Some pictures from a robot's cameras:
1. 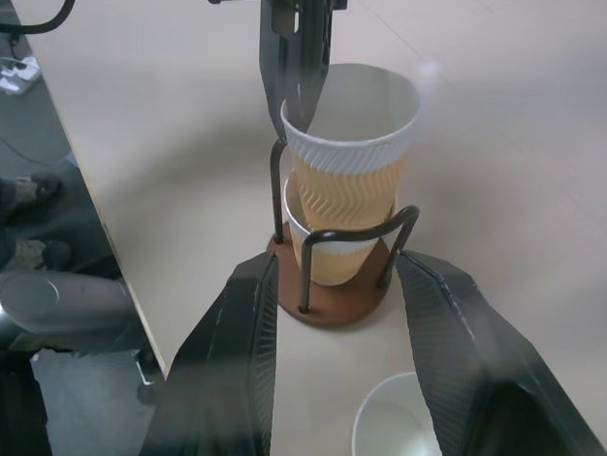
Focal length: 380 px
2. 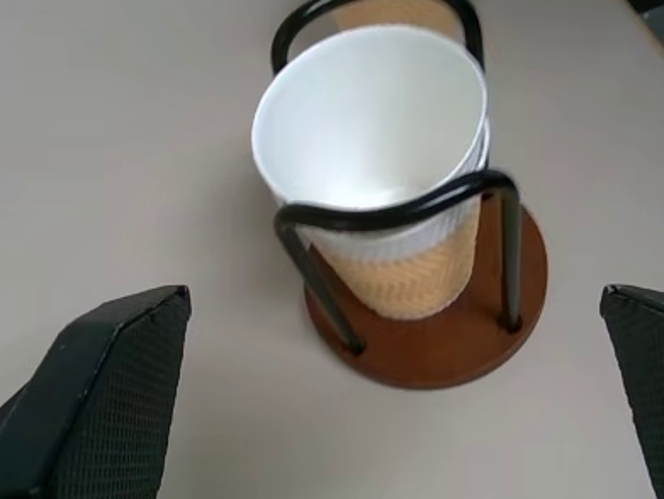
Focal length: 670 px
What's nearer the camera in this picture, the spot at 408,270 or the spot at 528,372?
spot at 408,270
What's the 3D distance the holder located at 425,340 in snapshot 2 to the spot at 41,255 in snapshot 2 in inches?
8.1
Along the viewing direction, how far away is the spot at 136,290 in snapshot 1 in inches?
12.1
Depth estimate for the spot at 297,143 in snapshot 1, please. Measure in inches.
7.4
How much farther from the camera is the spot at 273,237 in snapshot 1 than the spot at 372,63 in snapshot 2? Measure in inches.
4.0
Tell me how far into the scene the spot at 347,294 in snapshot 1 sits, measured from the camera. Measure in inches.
11.9
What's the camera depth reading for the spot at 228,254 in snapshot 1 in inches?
12.7
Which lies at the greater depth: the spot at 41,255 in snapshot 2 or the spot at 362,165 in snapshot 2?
spot at 41,255 in snapshot 2
